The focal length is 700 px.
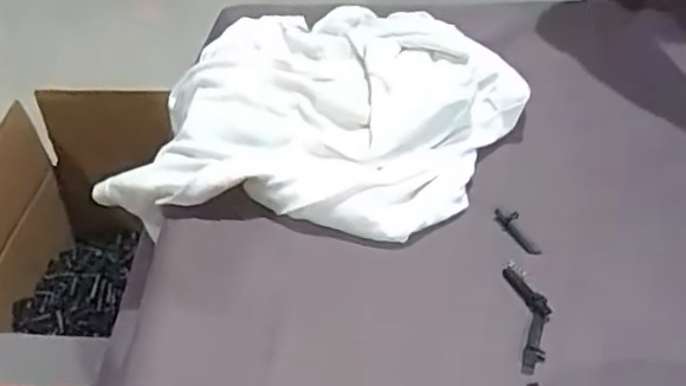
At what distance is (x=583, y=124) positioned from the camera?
45.7cm

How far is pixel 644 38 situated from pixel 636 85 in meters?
0.046

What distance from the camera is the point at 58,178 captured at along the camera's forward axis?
94.7cm

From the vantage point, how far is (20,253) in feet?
2.902

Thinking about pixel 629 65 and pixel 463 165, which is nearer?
pixel 463 165

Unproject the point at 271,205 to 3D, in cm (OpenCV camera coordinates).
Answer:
(-4.2, 0.7, 41.0)

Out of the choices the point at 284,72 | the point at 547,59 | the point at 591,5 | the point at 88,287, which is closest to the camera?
the point at 284,72

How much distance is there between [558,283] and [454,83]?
0.450 ft

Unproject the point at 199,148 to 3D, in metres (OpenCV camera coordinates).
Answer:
(-0.092, -0.028, 0.448)

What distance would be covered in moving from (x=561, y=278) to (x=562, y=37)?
0.827ft

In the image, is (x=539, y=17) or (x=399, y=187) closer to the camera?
(x=399, y=187)

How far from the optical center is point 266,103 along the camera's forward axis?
455 mm

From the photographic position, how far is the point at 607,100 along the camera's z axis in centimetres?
47.8

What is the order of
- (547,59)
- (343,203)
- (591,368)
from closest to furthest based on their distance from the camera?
(591,368), (343,203), (547,59)

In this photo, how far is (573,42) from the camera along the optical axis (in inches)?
21.65

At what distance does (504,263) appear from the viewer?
1.251 feet

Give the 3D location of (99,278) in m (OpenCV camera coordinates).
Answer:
(-0.295, 0.104, 0.851)

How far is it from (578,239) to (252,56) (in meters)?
0.244

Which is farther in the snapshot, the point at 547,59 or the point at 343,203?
the point at 547,59

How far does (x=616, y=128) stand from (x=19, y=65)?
196.0 cm

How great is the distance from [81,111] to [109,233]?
0.572 feet

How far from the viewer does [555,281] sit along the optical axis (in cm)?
36.9

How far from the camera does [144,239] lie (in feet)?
1.596
